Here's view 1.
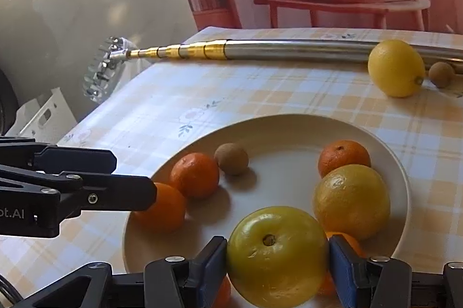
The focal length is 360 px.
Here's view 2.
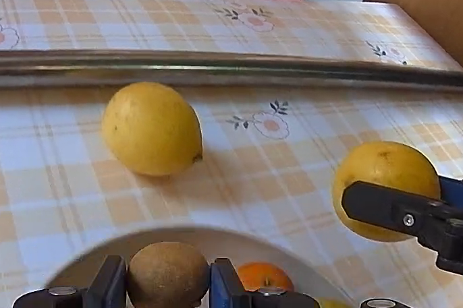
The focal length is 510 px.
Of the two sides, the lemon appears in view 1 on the right.
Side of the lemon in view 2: left.
